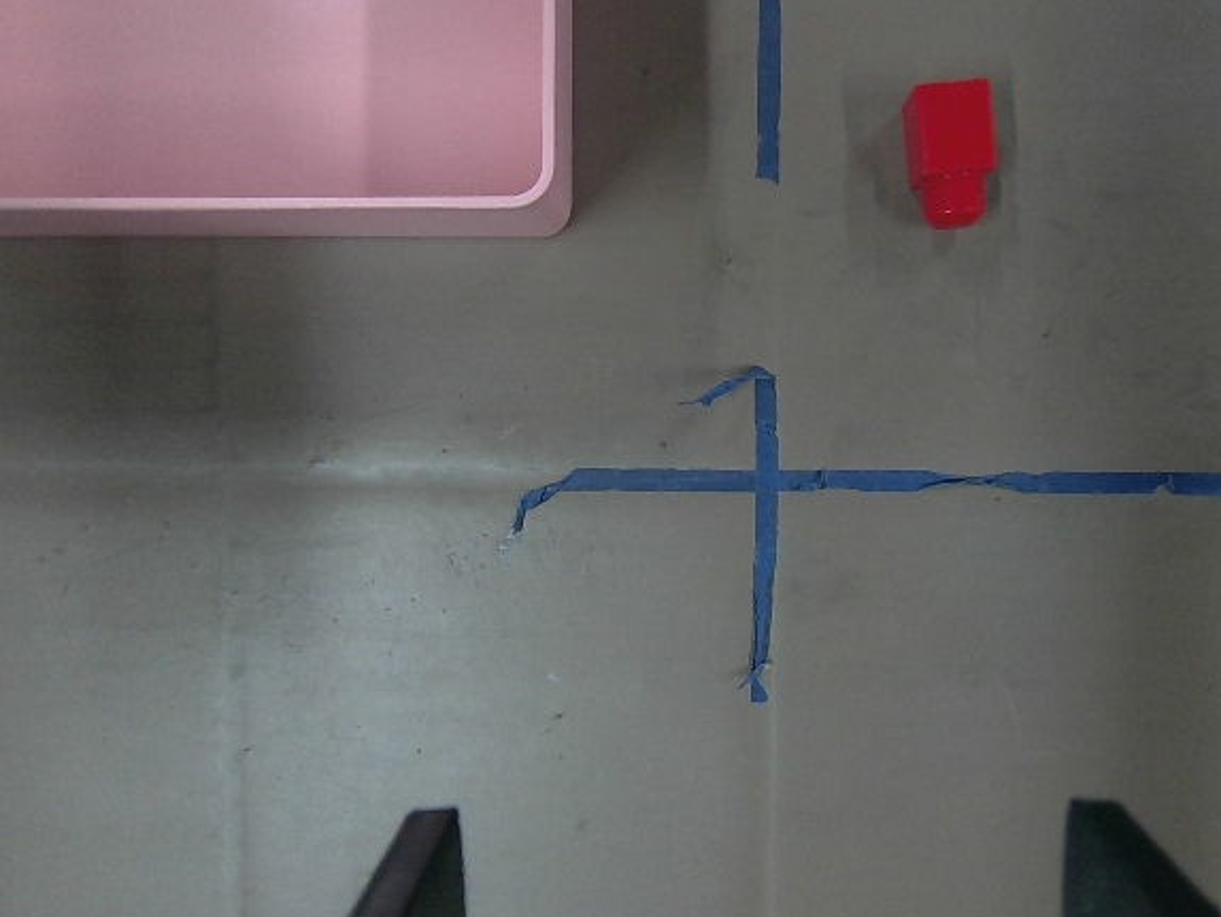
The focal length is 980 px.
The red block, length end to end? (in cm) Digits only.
5.9
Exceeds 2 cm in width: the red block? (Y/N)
Y.
